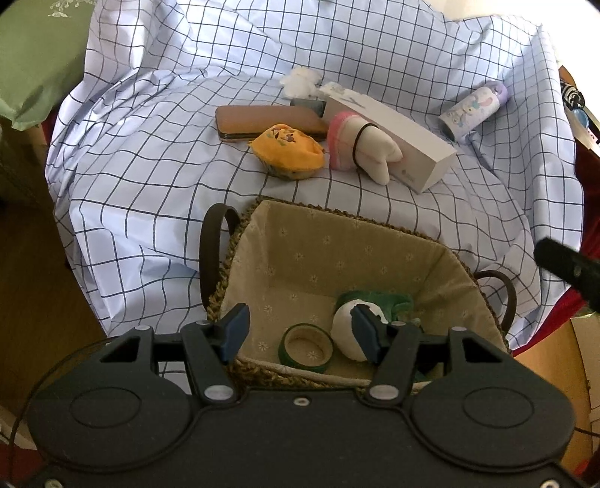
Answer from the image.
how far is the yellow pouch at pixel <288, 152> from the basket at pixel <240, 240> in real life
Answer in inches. 4.2 in.
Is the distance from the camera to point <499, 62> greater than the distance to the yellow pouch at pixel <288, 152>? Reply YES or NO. YES.
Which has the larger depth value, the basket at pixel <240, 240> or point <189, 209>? Point <189, 209>.
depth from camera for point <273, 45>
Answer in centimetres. 44.3 cm.
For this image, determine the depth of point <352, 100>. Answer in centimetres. 36.2 cm.
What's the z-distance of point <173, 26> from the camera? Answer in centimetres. 38.3 cm.
